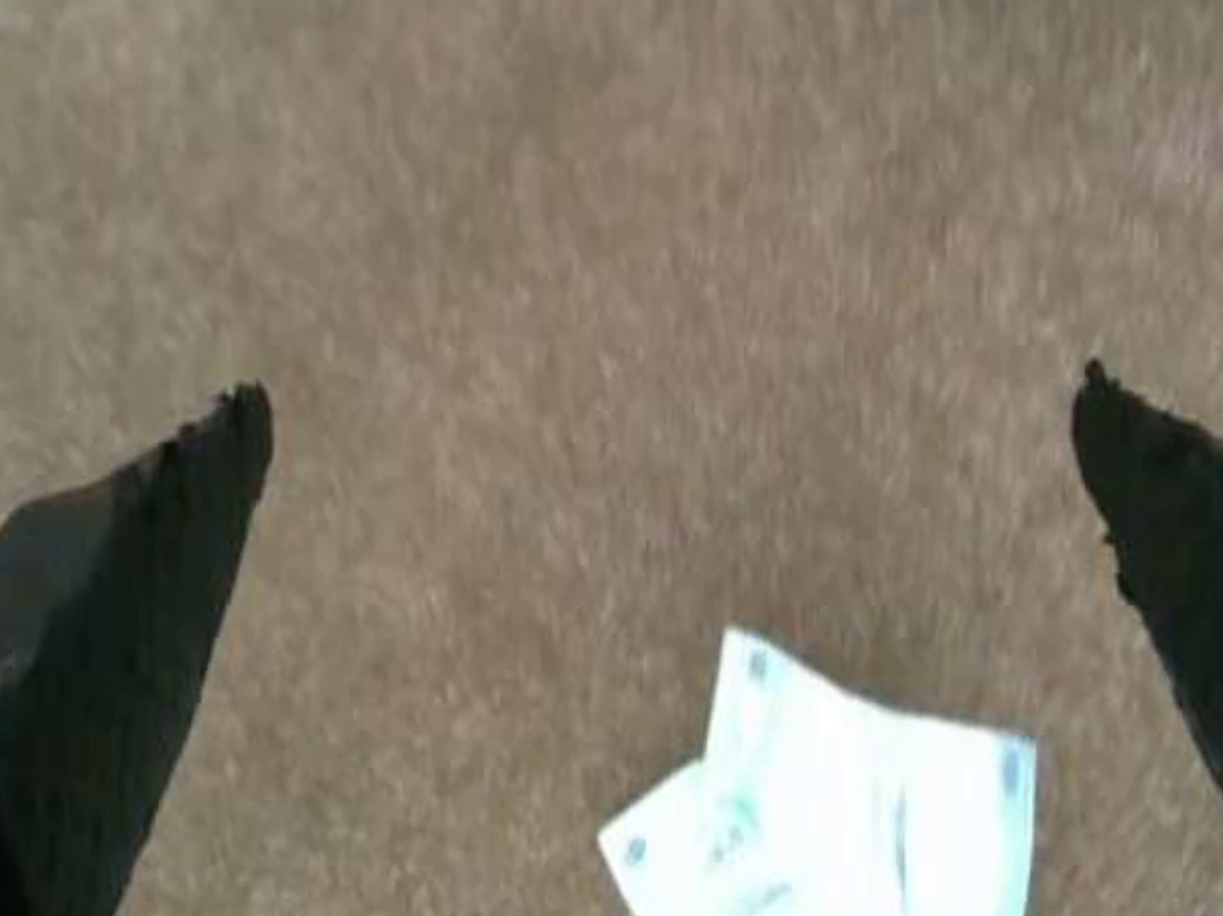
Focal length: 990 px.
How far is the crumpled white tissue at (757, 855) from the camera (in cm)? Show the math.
Actual size ≈ 11.0 cm
Edges: (601, 832), (1026, 897)
Size in pixels = √((1026 − 601)² + (897 − 832)²) = 430 px
Depth = focal length × actual size / size in pixels = 990 × 11.0 / 430 = 25.3 cm
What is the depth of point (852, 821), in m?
0.259
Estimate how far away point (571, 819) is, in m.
0.288
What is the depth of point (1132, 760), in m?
0.281
